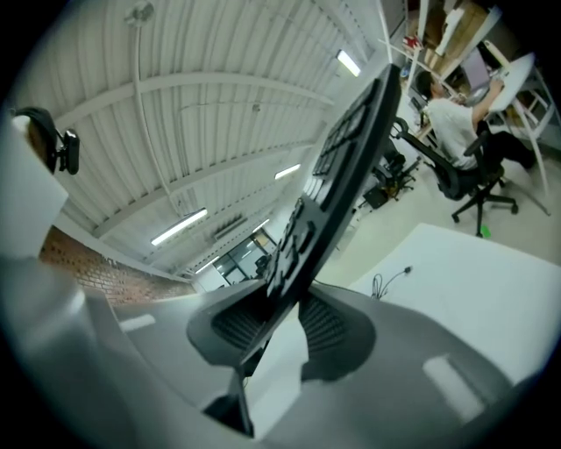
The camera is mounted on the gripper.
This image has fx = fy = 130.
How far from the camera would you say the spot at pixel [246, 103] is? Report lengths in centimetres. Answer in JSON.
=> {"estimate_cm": 157.8}
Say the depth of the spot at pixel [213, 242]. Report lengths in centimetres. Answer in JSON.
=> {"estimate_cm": 412.8}
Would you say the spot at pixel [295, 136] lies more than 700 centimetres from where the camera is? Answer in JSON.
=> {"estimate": false}
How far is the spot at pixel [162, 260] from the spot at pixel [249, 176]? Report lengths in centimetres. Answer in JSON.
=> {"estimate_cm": 316.1}
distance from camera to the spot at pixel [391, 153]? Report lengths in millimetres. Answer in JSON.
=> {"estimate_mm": 2350}
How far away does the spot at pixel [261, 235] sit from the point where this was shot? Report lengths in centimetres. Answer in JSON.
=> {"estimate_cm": 507.1}
